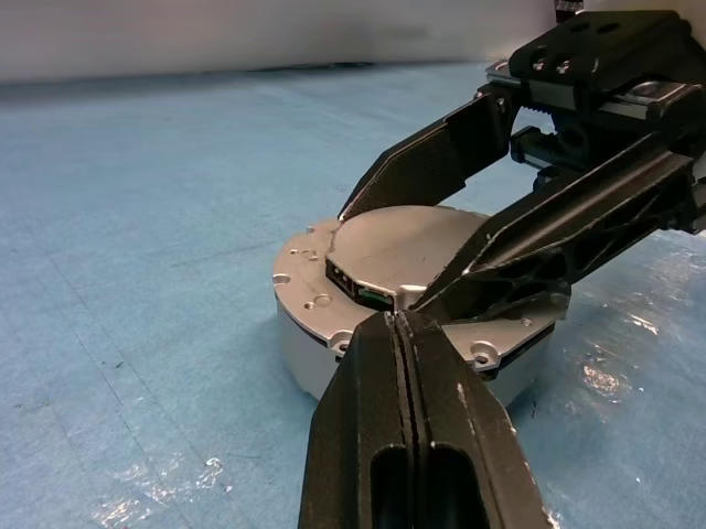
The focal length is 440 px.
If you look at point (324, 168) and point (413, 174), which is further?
point (324, 168)

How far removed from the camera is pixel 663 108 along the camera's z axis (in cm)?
10.8

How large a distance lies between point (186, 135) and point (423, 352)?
0.306 m

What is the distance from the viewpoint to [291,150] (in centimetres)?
31.7

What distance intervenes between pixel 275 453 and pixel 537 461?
3.21 inches

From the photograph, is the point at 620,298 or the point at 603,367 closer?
the point at 603,367

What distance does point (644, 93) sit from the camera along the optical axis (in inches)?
4.52

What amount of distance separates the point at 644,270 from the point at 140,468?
0.839ft

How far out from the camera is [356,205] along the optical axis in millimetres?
151

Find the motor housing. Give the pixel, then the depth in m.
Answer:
(308, 354), 0.115 m

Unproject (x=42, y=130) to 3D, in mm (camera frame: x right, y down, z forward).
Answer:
(-223, -101, 305)

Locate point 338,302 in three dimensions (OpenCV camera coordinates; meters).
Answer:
(-0.004, 0.009, 0.119)

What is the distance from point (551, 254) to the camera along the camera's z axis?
4.00 inches

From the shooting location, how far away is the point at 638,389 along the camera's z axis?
163mm

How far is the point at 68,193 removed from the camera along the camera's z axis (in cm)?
23.7

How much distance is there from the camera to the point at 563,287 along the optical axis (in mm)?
115

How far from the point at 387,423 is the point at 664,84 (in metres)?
0.120

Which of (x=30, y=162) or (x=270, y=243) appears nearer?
(x=270, y=243)
